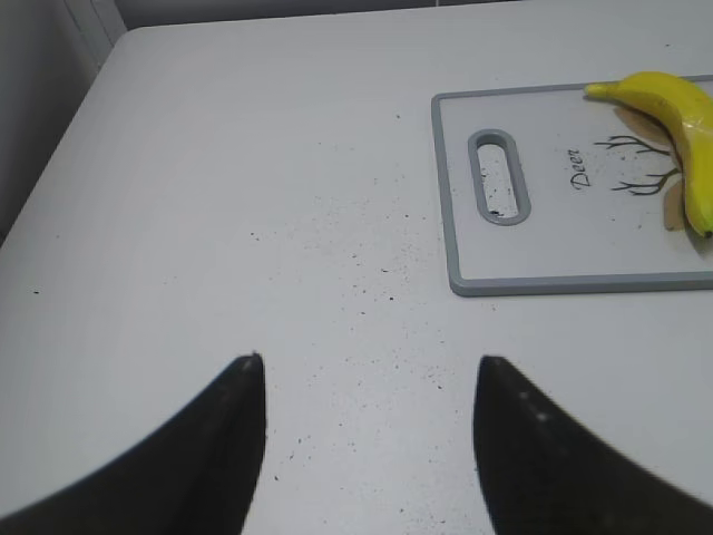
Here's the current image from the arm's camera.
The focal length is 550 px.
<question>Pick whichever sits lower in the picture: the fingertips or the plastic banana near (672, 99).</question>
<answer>The fingertips</answer>
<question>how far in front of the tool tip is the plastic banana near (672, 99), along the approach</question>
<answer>35.6 centimetres</answer>
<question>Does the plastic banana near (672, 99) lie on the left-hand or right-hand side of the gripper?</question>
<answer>Right</answer>
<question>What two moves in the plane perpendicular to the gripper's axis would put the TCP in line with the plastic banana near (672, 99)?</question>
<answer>Right 24.6 centimetres and up 3.1 centimetres</answer>
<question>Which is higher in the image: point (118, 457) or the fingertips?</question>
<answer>The fingertips</answer>
